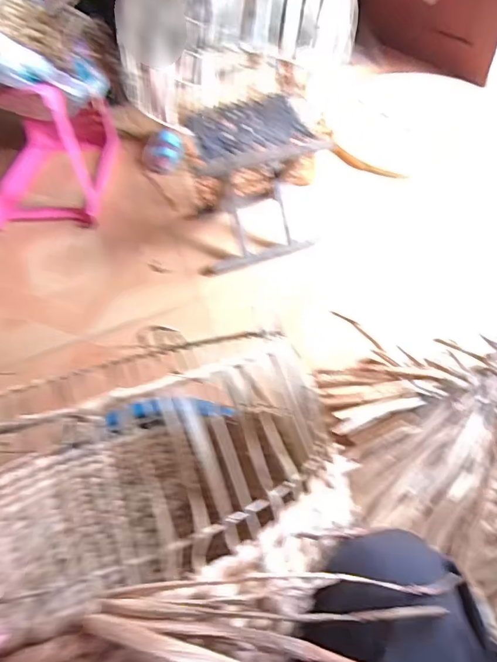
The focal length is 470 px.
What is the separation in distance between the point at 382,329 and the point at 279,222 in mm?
390

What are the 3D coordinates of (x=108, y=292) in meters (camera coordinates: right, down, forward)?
(-0.358, -0.100, 1.191)

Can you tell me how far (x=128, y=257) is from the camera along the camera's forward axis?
1259mm

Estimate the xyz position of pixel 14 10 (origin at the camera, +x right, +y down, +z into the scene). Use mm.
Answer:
(-624, -855, 1240)

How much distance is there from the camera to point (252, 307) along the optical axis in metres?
1.127

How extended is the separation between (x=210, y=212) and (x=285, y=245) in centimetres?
26.1

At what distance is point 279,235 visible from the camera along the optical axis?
4.023ft

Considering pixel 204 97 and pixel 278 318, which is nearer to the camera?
pixel 278 318

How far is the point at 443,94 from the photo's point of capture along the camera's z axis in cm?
164.2

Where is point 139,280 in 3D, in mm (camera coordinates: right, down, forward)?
(-286, -132, 1225)

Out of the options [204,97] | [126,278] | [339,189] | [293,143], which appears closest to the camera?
[293,143]

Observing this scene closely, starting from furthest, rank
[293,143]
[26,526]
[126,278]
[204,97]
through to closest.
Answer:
[204,97] > [126,278] > [293,143] > [26,526]

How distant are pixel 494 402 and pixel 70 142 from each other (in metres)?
1.165

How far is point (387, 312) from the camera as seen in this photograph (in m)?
1.106

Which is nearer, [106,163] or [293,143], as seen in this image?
[293,143]

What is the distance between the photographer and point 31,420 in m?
0.344

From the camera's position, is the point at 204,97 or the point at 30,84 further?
the point at 204,97

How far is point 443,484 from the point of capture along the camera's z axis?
2.407 ft

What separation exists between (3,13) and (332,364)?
1.250 meters

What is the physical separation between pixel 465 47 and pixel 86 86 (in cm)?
129.5

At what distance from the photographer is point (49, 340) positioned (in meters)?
1.107

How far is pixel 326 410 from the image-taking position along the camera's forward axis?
831mm

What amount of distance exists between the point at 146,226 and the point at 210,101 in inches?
16.31
